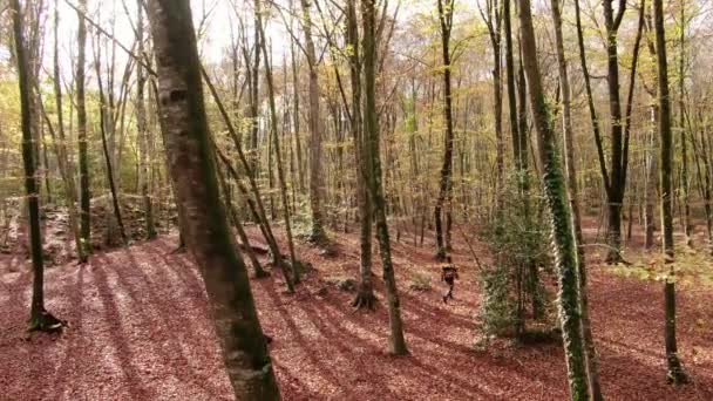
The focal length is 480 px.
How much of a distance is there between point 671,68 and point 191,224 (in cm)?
1610

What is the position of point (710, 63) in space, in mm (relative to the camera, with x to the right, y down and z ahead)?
(15298, -5911, 20734)

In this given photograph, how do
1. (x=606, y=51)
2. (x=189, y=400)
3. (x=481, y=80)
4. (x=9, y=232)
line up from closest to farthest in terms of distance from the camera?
(x=189, y=400), (x=606, y=51), (x=9, y=232), (x=481, y=80)

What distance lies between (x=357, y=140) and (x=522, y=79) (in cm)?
515

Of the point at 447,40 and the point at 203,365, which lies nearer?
the point at 203,365

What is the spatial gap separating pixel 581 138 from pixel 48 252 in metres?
31.2

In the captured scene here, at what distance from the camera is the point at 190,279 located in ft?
40.4

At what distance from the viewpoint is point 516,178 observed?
850 cm

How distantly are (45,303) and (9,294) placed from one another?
1618 mm

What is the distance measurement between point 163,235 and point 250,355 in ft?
59.7

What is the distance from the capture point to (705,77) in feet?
72.3

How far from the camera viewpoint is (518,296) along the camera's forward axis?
8648 mm

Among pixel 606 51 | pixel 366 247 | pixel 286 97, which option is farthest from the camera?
pixel 286 97

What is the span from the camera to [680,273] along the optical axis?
5.82m

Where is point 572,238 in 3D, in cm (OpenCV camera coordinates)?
(229, 40, 507)

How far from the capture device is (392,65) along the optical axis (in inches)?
862

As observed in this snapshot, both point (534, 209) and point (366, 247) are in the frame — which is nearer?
point (534, 209)

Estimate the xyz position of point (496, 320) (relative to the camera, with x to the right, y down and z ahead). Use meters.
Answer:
(2.52, 2.16, 8.62)

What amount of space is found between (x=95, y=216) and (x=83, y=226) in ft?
14.3

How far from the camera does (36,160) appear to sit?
53.5 feet

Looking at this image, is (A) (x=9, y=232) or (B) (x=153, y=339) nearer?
(B) (x=153, y=339)

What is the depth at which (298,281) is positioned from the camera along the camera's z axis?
40.6 ft

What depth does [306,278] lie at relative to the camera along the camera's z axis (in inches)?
500
